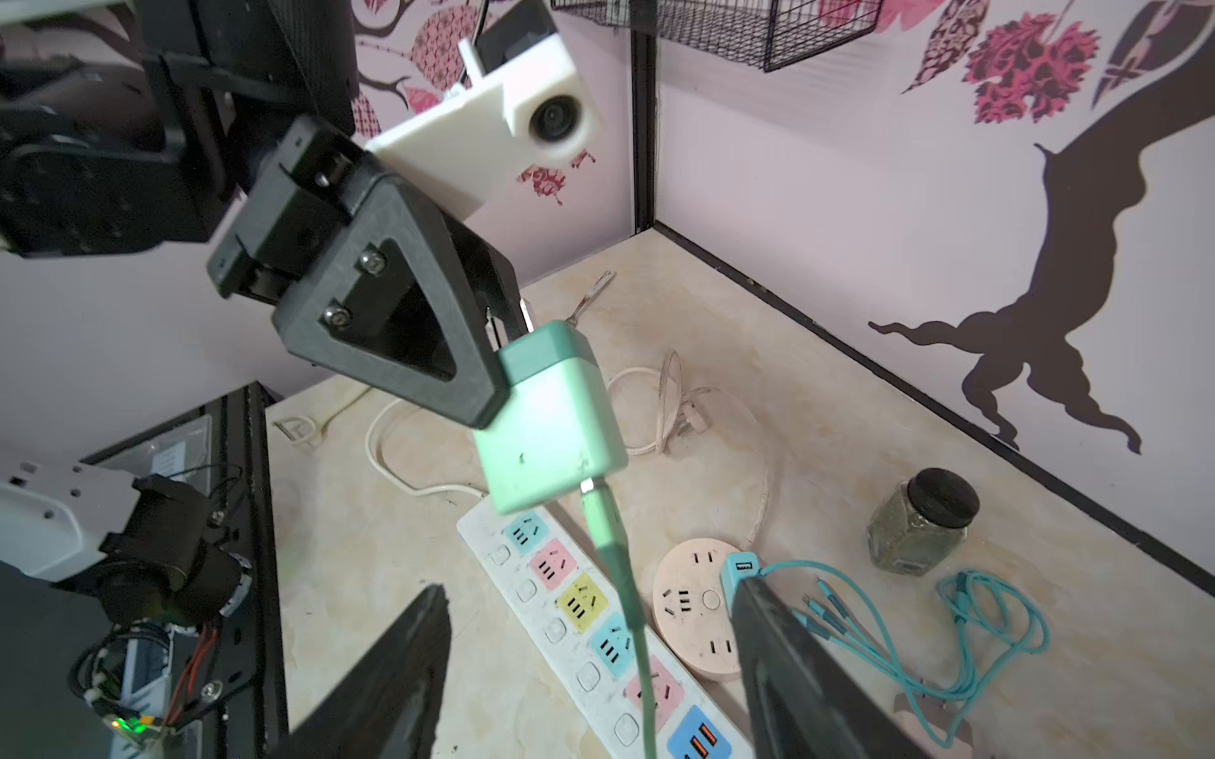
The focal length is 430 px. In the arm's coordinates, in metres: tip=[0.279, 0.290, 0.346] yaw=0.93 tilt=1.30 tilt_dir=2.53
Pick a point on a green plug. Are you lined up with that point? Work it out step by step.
Green plug: pixel (550, 444)
Spot straight below the gripper: below the image
Offset right in the image: about -0.009 m
Offset up in the image: about 0.038 m
Image right, in the arm's axes = (cos(yaw), sin(yaw)) = (cos(0.93), sin(0.93)) = (0.598, 0.802)
Image up, in the arm's axes = (-sin(yaw), cos(yaw)) = (-0.802, 0.598)
Move = offset right * image right + offset up * image up = -0.009 * (0.598, 0.802) + 0.038 * (-0.802, 0.598) = (-0.036, 0.016) m
Target = tip + move = (0.279, 0.290) + (-0.036, 0.016) = (0.243, 0.306) m
Distance to move = sqrt((-0.036)^2 + 0.016^2) = 0.039 m
Lined up (within 0.02 m)? 0.039 >= 0.02, so no
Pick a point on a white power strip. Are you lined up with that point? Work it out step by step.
White power strip: pixel (563, 599)
Spot straight below the gripper: below the image
Offset right in the image: about -0.050 m
Offset up in the image: about 0.110 m
Image right, in the arm's axes = (cos(yaw), sin(yaw)) = (cos(0.93), sin(0.93)) = (0.598, 0.802)
Image up, in the arm's axes = (-sin(yaw), cos(yaw)) = (-0.802, 0.598)
Move = offset right * image right + offset up * image up = -0.050 * (0.598, 0.802) + 0.110 * (-0.802, 0.598) = (-0.118, 0.026) m
Target = tip + move = (0.279, 0.290) + (-0.118, 0.026) = (0.161, 0.316) m
Distance to move = sqrt((-0.118)^2 + 0.026^2) = 0.121 m
Lined up (within 0.02 m)? 0.121 >= 0.02, so no
